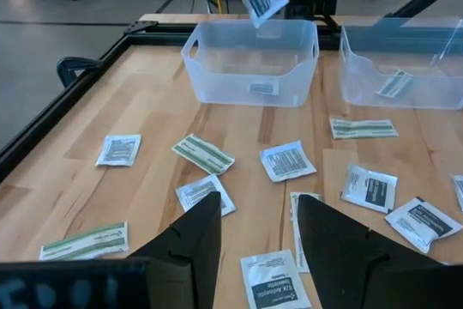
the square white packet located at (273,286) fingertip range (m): 0.172
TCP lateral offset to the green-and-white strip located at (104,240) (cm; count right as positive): -15.0
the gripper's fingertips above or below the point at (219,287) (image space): above
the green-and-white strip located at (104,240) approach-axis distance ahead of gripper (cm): 14.5
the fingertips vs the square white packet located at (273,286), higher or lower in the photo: higher
